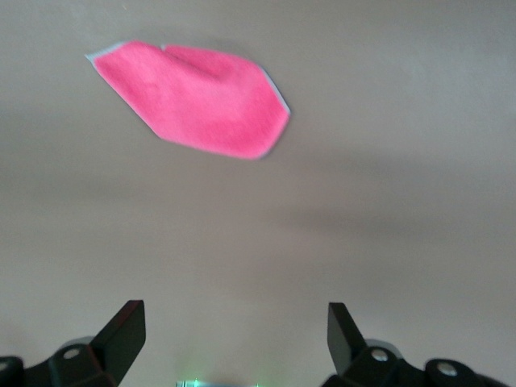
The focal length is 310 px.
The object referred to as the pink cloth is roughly 11 inches long.
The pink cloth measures 5 inches across.
